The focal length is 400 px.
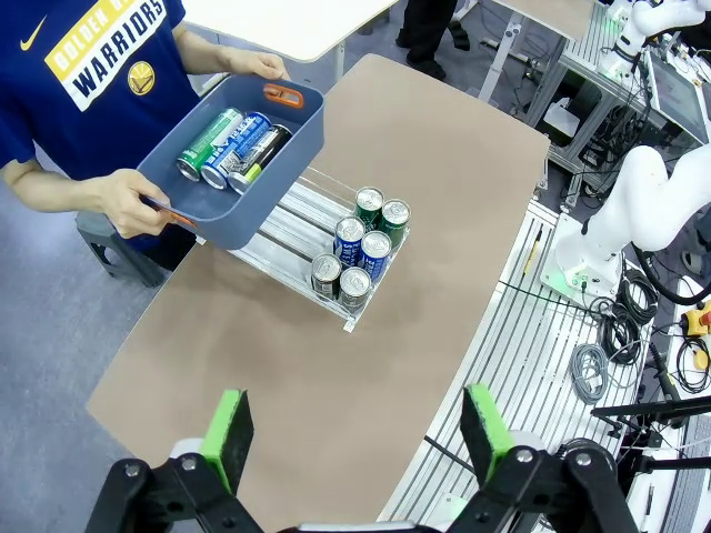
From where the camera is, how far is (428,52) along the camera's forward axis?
2.18 m

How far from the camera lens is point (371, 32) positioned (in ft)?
7.99

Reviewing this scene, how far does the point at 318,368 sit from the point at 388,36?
8.172ft

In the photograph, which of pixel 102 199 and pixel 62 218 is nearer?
pixel 102 199

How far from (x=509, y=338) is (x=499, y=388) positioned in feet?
0.41

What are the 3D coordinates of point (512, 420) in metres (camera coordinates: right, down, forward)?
(0.359, 0.347, 0.836)

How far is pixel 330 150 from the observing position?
917 mm

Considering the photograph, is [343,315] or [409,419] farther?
[343,315]

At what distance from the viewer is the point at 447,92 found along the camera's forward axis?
103.3cm

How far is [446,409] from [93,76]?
95.1cm

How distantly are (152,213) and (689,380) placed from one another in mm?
1376

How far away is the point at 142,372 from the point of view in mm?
692

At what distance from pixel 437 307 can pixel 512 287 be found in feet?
0.94

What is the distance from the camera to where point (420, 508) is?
0.75m

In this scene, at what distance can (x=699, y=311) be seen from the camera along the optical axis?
0.90 metres

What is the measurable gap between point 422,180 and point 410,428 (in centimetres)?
54.4

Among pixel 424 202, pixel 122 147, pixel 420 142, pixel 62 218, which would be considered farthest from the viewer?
pixel 62 218

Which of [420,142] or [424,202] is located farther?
[420,142]

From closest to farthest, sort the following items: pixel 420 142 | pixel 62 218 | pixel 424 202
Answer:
pixel 424 202, pixel 420 142, pixel 62 218

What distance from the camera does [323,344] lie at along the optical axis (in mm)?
745

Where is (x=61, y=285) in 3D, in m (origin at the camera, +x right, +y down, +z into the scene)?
(-1.486, 0.079, 1.623)

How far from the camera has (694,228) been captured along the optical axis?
209.6 centimetres

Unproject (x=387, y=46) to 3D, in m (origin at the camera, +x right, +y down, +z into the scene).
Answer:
(0.196, -1.498, 2.385)
